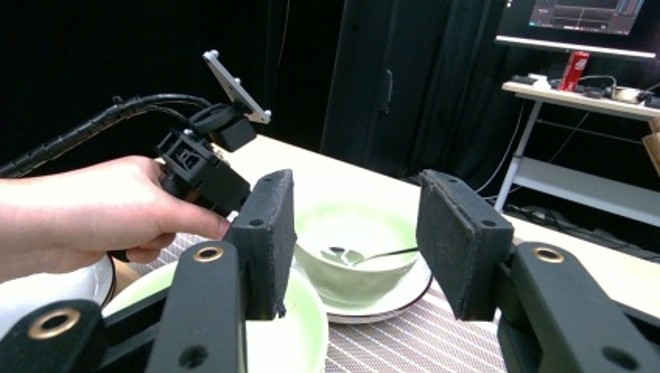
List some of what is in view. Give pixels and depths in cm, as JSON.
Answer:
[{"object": "spoon bowl", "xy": [354, 249], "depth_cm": 35.1}]

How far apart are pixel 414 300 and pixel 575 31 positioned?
5.598 ft

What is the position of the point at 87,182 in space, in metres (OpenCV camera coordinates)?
(-0.154, -0.003, 0.215)

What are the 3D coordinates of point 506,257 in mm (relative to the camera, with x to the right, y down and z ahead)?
(39, 15, 74)

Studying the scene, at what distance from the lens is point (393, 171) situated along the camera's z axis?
209.3cm

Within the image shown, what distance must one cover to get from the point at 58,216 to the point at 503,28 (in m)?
1.854

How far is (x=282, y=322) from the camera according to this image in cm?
22.8

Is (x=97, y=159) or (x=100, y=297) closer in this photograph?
(x=100, y=297)

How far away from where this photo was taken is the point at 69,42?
36.73 inches

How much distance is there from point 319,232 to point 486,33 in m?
1.937

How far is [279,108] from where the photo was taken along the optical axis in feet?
5.316

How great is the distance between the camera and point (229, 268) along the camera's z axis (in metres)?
0.067

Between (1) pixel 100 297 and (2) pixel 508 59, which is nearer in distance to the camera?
(1) pixel 100 297

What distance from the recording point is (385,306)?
0.287 meters

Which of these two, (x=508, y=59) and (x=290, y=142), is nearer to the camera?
(x=290, y=142)

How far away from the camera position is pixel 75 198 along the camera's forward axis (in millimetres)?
205

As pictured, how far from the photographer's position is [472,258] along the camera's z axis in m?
0.074

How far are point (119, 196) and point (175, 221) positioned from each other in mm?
38
